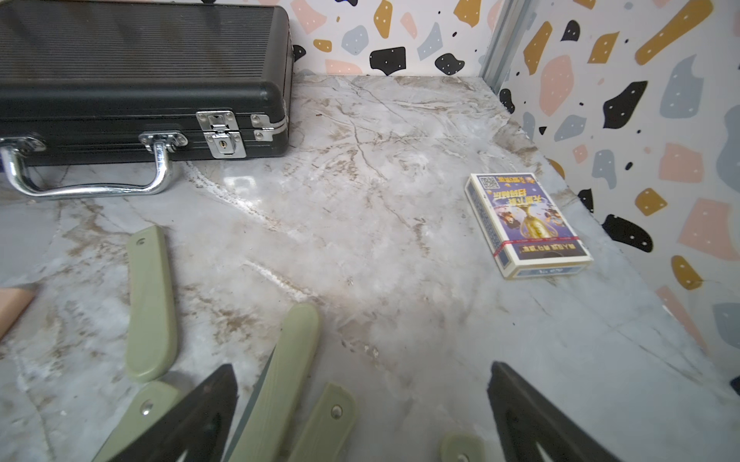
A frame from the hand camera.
Q: How do I get my jaws over to the black briefcase at x=129, y=82? Need all three directions.
A: left by 6.9 inches, up by 3.7 inches and forward by 6.0 inches
